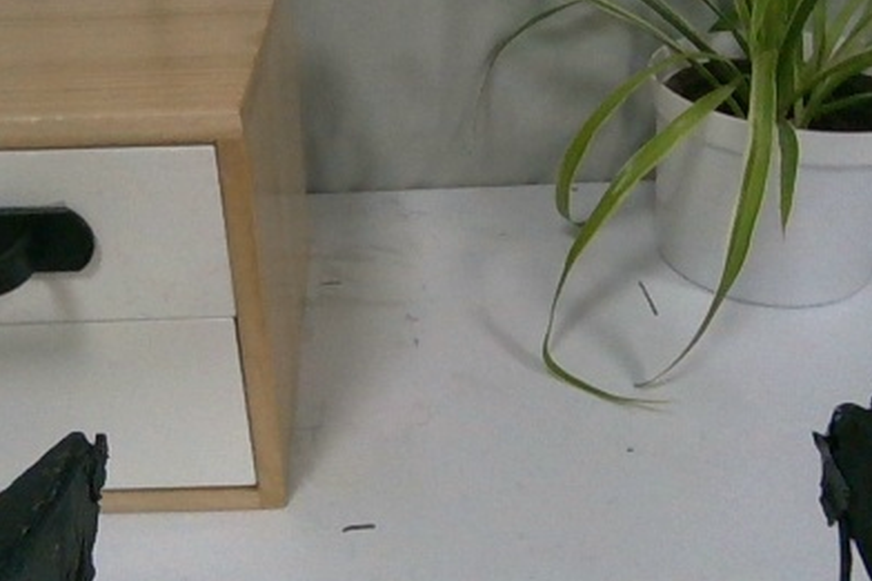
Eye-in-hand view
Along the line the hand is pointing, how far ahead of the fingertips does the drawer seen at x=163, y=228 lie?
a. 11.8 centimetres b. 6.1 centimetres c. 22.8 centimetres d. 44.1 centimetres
c.
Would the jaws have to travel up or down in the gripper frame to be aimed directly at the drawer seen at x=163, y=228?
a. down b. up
a.
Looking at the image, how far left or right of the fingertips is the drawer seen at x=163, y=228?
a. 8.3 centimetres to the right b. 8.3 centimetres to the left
b.
